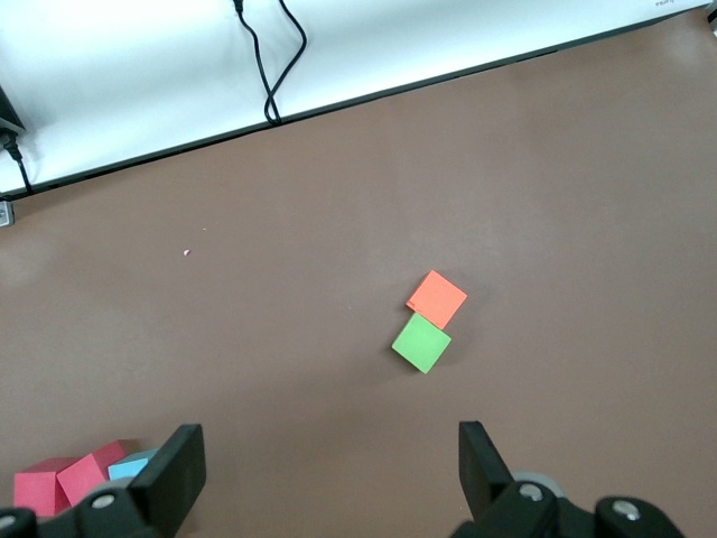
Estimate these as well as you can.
1. From this photo, how wide is the orange block in centimeters? Round it.
To fit around the orange block, the fingers should spread 6 centimetres.
2. Let me know the depth of the orange block. Answer in centimeters. Round it.
The camera sees the orange block at a depth of 59 centimetres.
